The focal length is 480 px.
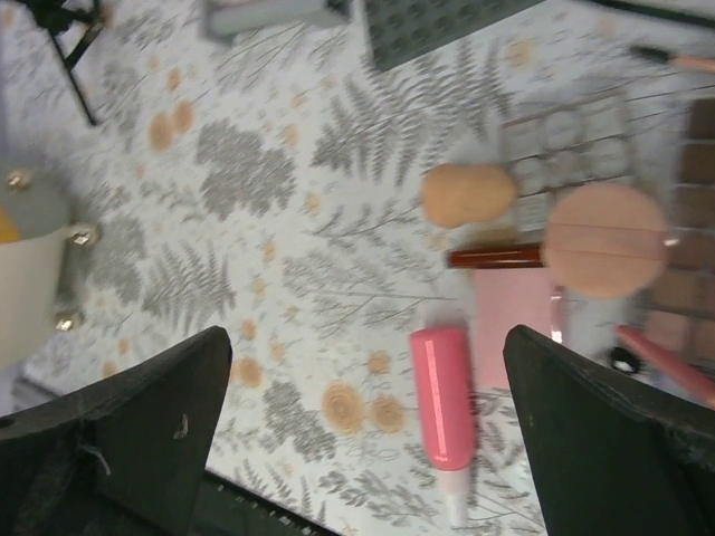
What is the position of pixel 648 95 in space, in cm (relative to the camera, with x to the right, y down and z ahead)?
(14.9, -8.8, 24.2)

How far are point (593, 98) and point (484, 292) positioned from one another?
122 mm

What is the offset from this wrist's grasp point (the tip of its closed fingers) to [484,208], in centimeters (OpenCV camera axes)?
(6.7, -5.3, 11.6)

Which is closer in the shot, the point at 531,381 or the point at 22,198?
the point at 531,381

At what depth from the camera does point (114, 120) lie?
536mm

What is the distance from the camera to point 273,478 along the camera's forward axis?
43.4cm

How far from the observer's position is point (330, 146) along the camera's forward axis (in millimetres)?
365

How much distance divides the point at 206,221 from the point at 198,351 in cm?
35.8

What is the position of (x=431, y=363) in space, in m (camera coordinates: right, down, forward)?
(0.046, 0.059, 0.296)

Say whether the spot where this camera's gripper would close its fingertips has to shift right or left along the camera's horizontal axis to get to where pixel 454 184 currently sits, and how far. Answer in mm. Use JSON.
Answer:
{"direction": "right", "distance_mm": 51}

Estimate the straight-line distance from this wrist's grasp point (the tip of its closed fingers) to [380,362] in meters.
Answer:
0.211

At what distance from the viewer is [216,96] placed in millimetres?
435

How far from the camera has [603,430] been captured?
0.084 metres

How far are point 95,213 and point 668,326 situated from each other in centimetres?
58.6

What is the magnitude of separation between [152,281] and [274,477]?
0.241m

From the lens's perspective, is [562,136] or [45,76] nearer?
[562,136]

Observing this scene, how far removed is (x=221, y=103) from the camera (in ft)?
1.416

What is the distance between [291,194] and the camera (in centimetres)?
39.2

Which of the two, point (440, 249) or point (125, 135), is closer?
point (440, 249)

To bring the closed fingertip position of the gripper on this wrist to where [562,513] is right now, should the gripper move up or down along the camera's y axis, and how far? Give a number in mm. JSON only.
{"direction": "down", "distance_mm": 34}

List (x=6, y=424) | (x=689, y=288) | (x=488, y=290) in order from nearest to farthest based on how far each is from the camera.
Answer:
(x=6, y=424), (x=689, y=288), (x=488, y=290)

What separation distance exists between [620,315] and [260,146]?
0.978 ft

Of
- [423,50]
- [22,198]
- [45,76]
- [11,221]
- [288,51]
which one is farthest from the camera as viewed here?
[45,76]

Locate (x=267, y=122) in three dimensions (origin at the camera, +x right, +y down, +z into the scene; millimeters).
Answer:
(-74, -120, 401)

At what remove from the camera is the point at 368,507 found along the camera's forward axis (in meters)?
0.373

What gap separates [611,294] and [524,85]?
0.424ft

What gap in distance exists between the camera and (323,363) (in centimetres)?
38.7
